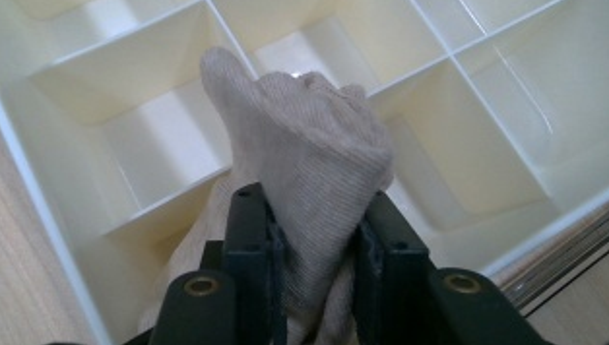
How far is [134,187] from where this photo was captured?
0.168 metres

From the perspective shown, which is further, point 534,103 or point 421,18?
point 534,103

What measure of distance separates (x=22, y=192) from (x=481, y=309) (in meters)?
0.174

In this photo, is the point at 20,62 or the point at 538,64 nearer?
the point at 20,62

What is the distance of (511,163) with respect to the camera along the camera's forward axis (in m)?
0.149

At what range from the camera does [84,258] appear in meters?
0.094

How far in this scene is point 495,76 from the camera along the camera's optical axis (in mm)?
204

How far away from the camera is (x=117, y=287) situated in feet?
0.349

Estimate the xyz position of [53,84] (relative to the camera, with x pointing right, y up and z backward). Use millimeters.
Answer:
(-85, 30, -136)

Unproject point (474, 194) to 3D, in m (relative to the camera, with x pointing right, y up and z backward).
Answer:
(0.067, -0.009, -0.173)

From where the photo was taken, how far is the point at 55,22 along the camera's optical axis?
0.182 metres

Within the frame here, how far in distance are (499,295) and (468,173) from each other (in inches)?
4.39

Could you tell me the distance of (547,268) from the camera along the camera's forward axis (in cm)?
18.3

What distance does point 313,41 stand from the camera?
0.196 metres

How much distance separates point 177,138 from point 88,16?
72 millimetres

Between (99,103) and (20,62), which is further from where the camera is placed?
(99,103)

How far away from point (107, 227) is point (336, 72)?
0.119 metres
